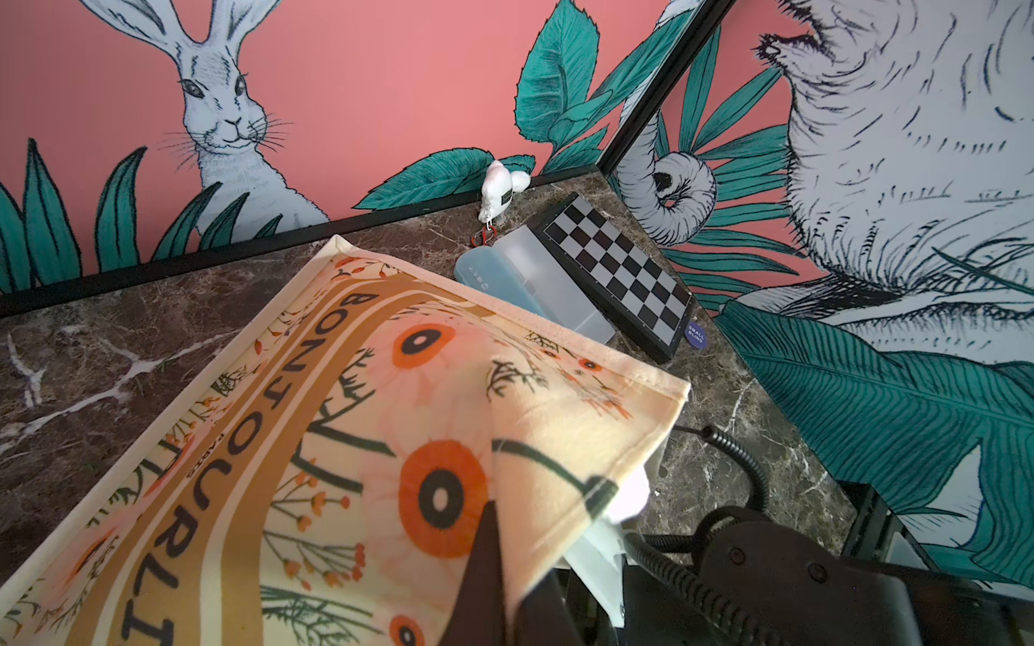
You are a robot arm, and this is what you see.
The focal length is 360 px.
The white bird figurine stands 68 mm high.
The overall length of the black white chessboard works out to 287 mm.
